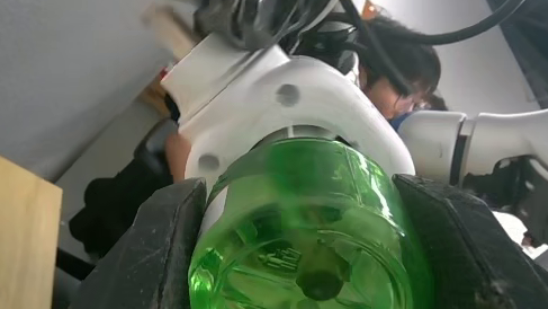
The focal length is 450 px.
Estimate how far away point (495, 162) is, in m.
0.28
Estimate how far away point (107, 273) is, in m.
0.07
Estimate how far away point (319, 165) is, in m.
0.09
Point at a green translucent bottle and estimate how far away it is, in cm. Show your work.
Position in the image: (310, 277)
Opposite edges: (191, 262), (425, 262)
Size in pixels = 425 - 191 = 234 px
Real size ~ 4.1 cm
Depth = focal length * real size / size in pixels = 450 * 4.1 / 234 = 7.9 cm
